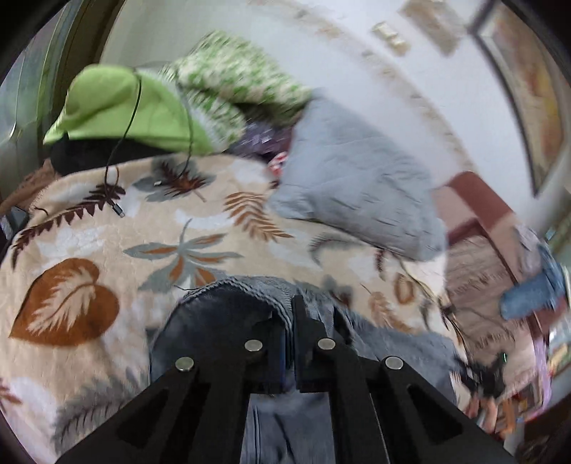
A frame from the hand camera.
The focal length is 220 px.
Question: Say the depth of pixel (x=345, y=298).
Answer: 41.6 centimetres or so.

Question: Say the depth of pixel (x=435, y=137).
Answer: 81.4 centimetres or so.

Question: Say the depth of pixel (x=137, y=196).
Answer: 30.6 centimetres or so.

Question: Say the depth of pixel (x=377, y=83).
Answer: 65.7 centimetres or so.

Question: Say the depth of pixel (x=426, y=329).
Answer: 48.8 centimetres or so.

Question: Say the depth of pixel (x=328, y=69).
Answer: 62.6 centimetres or so.

